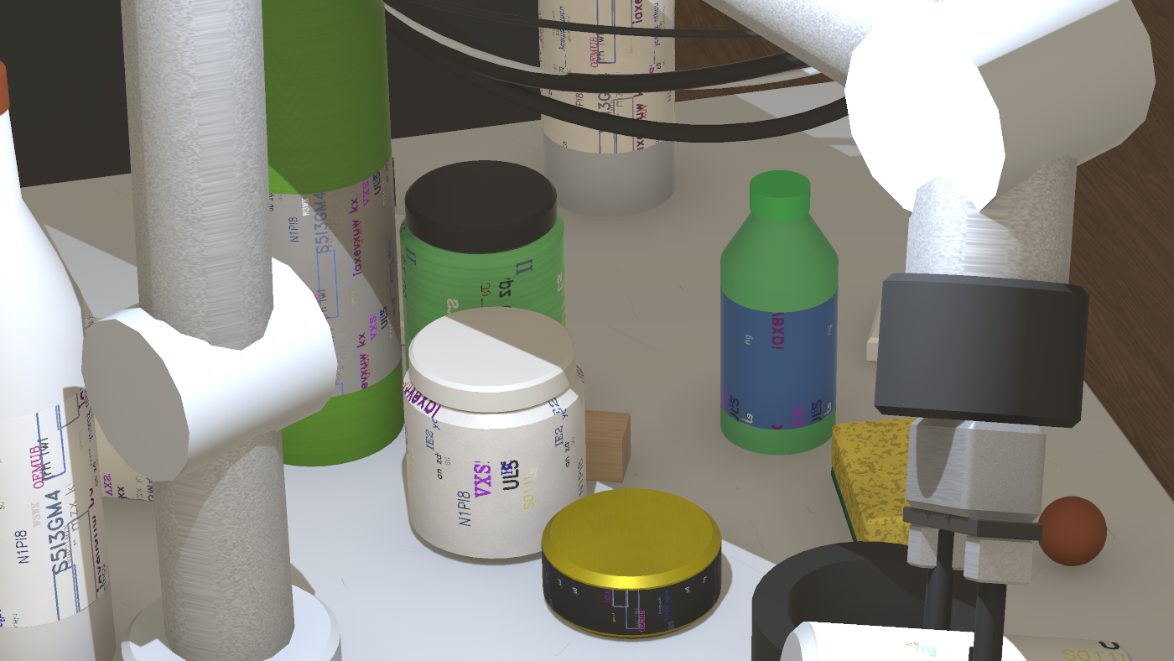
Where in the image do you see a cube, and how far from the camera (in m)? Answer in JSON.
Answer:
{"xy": [607, 445], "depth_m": 1.865}

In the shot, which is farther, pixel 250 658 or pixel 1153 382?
pixel 1153 382

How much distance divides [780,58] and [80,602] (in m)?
0.475

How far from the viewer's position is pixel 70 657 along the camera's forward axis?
1.719 meters

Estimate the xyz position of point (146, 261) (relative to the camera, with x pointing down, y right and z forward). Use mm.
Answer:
(-29, -186, 1587)

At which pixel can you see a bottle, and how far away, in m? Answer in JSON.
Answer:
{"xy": [778, 323], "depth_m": 1.857}

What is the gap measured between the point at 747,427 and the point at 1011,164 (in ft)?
1.969

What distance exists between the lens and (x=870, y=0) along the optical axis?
52.53 inches

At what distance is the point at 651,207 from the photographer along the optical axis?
212.8 cm

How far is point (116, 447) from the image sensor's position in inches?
64.44

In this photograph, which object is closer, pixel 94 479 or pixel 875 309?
pixel 94 479

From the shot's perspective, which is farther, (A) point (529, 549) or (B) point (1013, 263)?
(A) point (529, 549)

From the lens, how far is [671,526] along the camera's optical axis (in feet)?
5.822

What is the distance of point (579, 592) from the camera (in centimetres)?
174.7

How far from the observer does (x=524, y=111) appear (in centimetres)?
315.1

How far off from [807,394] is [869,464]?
0.223 feet

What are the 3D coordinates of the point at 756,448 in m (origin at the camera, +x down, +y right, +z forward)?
(0.060, 0.086, 1.896)

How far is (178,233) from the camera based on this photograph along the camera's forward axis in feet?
5.145

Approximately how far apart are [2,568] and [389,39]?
144.6 centimetres
